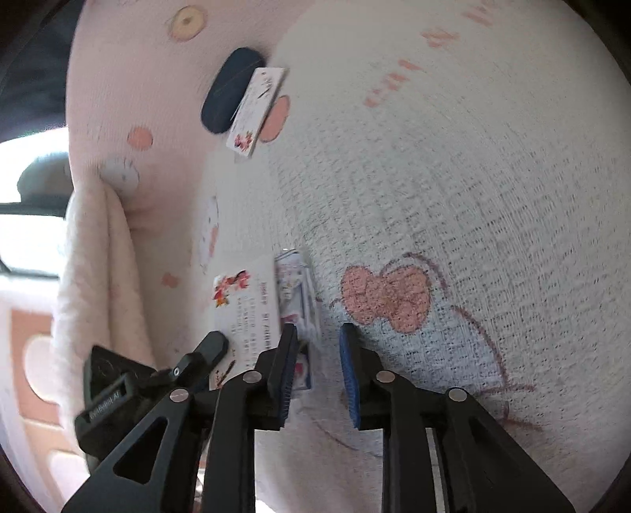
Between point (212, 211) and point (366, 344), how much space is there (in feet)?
1.118

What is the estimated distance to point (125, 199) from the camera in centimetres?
50.1

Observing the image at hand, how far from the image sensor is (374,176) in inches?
4.47

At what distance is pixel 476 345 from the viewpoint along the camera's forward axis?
0.231ft

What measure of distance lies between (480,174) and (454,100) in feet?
0.129

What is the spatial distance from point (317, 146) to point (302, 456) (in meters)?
0.230

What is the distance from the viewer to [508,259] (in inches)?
2.51

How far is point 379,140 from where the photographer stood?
0.110 m

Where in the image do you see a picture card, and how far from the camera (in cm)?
[296, 292], 15.1 cm

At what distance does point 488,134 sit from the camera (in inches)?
2.61

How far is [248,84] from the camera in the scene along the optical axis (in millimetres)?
260

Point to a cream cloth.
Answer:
(95, 257)

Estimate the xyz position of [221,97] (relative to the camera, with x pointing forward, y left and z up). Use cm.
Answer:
(27.6, 14.4, 25.1)

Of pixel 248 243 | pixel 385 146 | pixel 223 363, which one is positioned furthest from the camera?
pixel 248 243

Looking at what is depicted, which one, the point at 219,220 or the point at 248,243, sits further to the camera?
the point at 219,220

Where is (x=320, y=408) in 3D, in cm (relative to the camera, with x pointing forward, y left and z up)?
(13.5, -0.2, -9.0)

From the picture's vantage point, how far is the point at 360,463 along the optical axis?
0.341ft

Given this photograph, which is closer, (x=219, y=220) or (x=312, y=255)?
(x=312, y=255)

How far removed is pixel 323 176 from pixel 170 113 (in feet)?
1.319
